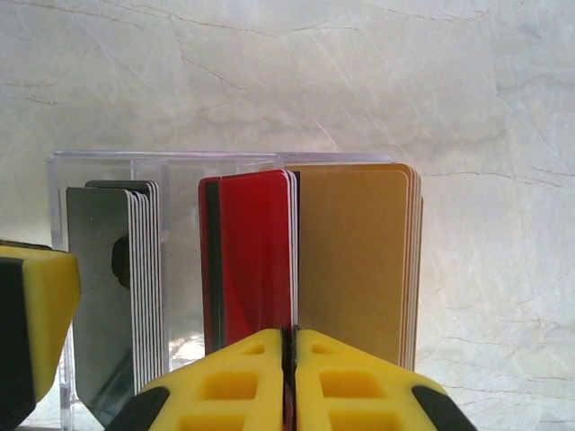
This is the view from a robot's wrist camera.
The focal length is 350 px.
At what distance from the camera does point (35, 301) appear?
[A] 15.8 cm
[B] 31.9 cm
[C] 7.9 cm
[C] 7.9 cm
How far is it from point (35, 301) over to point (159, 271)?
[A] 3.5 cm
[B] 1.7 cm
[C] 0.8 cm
[A] 3.5 cm
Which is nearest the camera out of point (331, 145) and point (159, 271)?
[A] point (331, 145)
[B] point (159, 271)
[B] point (159, 271)
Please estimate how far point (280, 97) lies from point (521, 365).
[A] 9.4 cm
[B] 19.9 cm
[B] 19.9 cm
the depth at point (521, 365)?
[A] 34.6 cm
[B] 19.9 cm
[B] 19.9 cm
